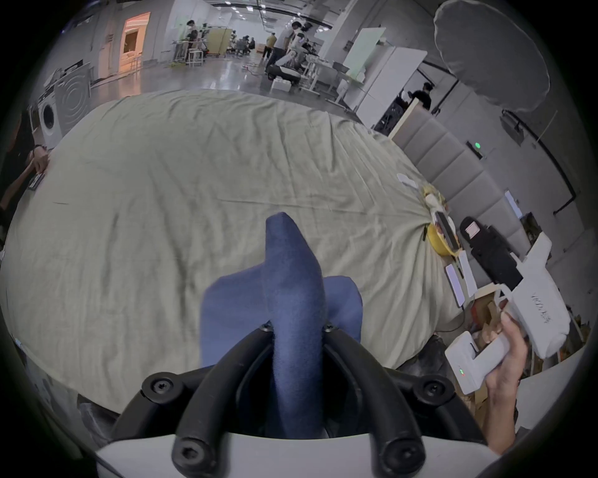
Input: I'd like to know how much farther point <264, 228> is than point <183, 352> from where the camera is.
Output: approximately 143mm
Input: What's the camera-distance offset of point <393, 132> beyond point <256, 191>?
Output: approximately 662mm
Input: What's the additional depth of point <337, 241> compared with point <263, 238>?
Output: approximately 60mm
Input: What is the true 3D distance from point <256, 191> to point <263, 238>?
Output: approximately 112mm
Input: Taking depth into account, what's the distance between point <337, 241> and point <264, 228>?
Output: approximately 153mm
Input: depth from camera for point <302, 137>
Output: approximately 551mm
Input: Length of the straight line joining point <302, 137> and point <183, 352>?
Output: approximately 655mm
